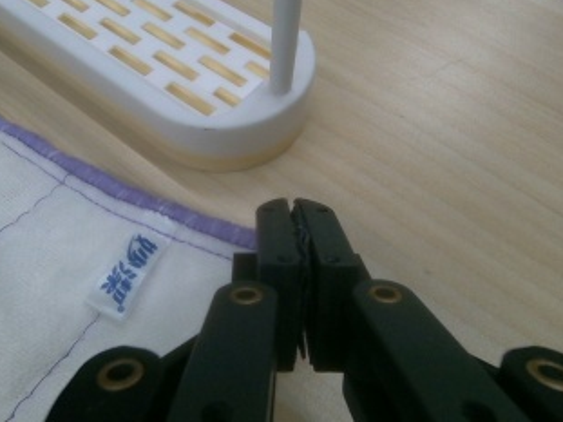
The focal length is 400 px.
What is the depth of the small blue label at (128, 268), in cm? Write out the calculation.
Actual size ≈ 2.8 cm
Edges: (103, 314), (148, 235)
Apparent size = sqrt((148 - 103)^2 + (314 - 235)^2) = 91 px
Distance = focal length * actual size / apparent size = 400 * 2.8 / 91 = 12.3 cm
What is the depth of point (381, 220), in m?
0.135
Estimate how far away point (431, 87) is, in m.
0.165
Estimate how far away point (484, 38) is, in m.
0.180
